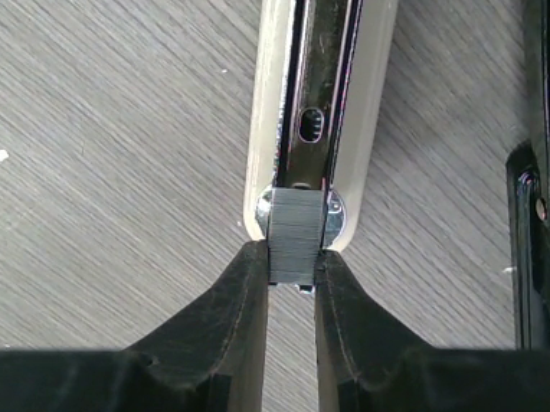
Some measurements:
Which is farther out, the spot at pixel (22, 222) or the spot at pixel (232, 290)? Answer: spot at pixel (22, 222)
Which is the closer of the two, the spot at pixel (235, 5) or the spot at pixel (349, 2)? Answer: spot at pixel (349, 2)
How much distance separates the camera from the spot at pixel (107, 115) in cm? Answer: 17.5
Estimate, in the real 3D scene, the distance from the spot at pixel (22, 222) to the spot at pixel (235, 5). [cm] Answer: 11.3
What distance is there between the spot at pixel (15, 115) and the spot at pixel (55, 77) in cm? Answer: 2.1
